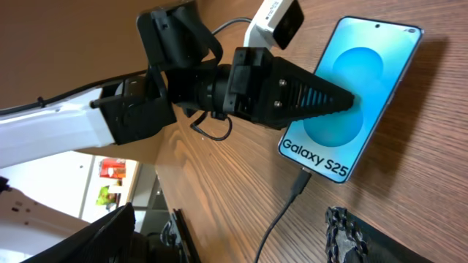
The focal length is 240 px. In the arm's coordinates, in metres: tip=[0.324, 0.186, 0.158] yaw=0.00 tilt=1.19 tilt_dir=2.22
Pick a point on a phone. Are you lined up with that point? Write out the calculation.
Phone: pixel (373, 44)
Where the gripper would land, going straight down: (417, 225)
Error right in the picture ≈ 0.019 m, after correcting for the viewing angle (in raw pixels, the point is left of the landing spot)
Error up in the picture ≈ 0.143 m
Picture right, in the arm's axes = (cos(yaw), sin(yaw)) = (cos(0.00), sin(0.00)) = (1.000, 0.000)
Picture up, in the arm's axes = (-sin(yaw), cos(yaw)) = (0.000, 1.000)
Move = error right × picture right + error up × picture up = 0.019 × (1.000, 0.000) + 0.143 × (0.000, 1.000) = (0.019, 0.143) m
Goal = tip + move = (0.324, 0.186) + (0.019, 0.143) = (0.343, 0.329) m
Distance to move = √(0.019² + 0.143²) = 0.144 m
Lined up (within 0.02 m)? 0.144 ≥ 0.02, so no
